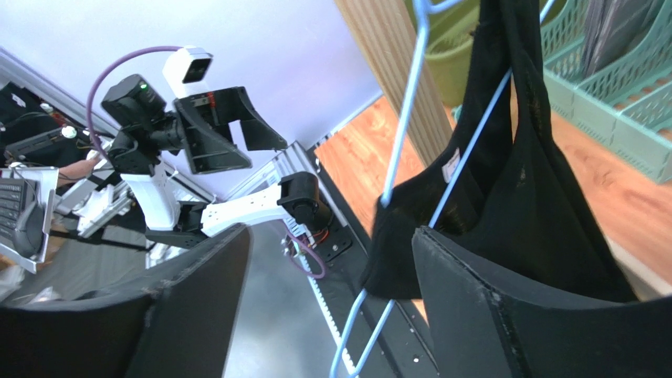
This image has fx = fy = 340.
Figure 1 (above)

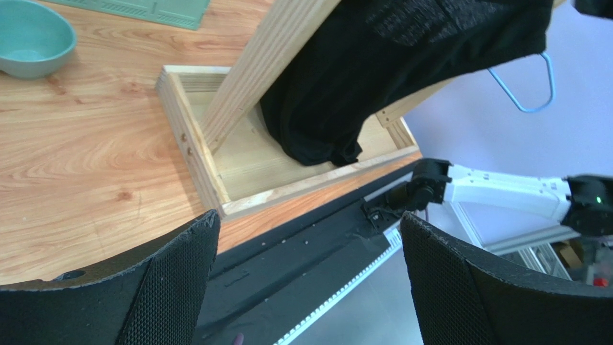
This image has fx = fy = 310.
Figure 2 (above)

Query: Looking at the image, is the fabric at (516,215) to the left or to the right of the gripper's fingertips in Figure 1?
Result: Right.
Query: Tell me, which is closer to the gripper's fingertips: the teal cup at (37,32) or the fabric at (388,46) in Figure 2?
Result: The fabric.
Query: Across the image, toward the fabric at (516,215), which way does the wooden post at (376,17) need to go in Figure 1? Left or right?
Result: Right.
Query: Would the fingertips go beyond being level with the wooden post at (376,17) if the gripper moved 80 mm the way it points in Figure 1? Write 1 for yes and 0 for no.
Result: 0
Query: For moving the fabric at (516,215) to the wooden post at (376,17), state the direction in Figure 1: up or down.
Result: Up.
